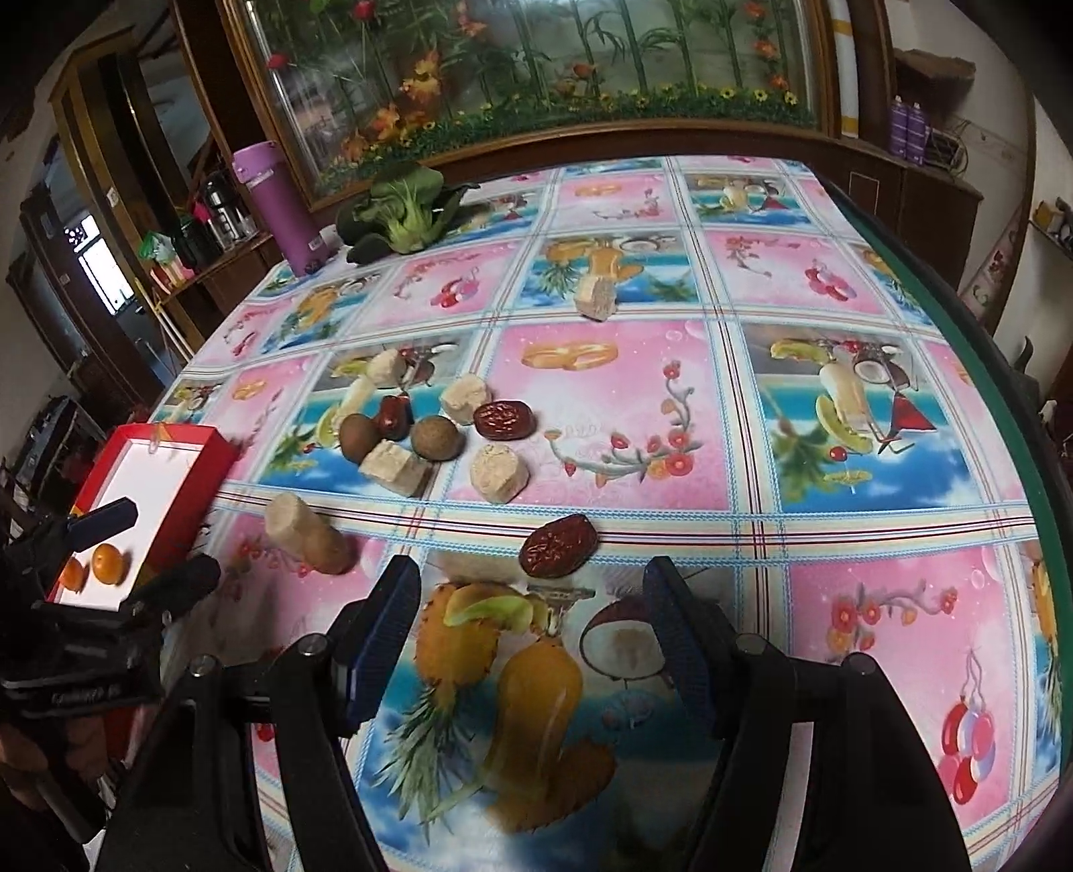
### Give the purple bottle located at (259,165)'s coordinates in the camera frame, in centimeters, with axes x right, y down, z forward.
(-34.7, -36.7, 34.2)

### Relative to the camera, where is the red date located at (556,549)? Axes are x right, y down, z forward; units are centimeters.
(0.9, 3.3, 14.1)

